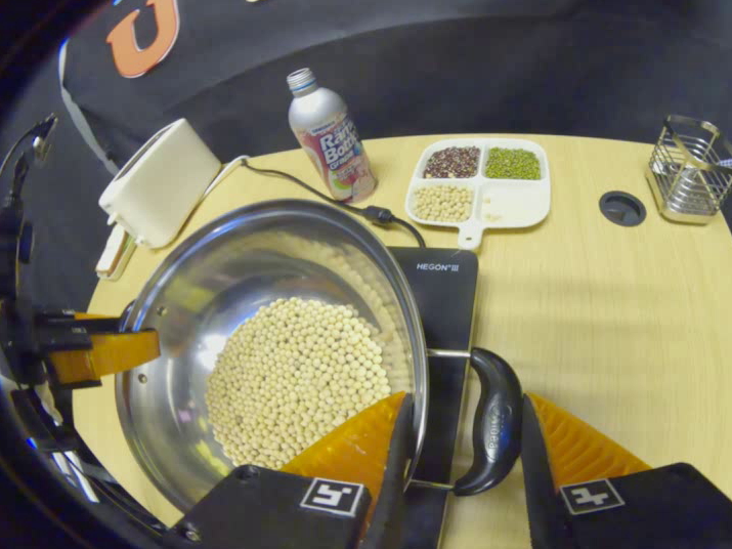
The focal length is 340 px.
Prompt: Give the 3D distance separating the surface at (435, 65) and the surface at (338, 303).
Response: ~438 millimetres

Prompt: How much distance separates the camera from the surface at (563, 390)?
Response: ~192 millimetres

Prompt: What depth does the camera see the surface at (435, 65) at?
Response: ~410 millimetres

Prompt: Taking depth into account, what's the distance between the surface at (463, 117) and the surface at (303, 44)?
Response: ~326 millimetres

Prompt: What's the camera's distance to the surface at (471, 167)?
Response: ~347 millimetres

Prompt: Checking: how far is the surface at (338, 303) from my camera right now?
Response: ~244 millimetres

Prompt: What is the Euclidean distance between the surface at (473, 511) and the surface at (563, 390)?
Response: ~123 millimetres

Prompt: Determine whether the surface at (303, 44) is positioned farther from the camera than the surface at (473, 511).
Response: yes

